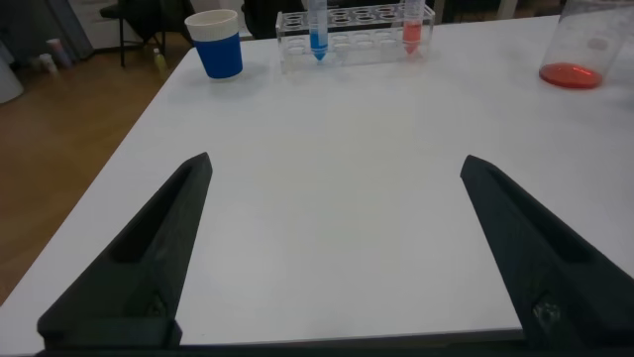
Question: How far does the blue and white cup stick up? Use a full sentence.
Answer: In this pose, the height of the blue and white cup is 3.5 in.

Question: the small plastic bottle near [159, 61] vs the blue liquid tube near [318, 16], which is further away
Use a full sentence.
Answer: Given the small plastic bottle near [159, 61] and the blue liquid tube near [318, 16], the farther one from the lens is the small plastic bottle.

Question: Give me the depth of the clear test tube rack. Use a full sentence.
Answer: In camera coordinates, the clear test tube rack has a depth of 23.8 in.

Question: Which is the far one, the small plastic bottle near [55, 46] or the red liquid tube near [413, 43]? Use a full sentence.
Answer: Comparing the small plastic bottle near [55, 46] with the red liquid tube near [413, 43], the object at greater depth is the small plastic bottle.

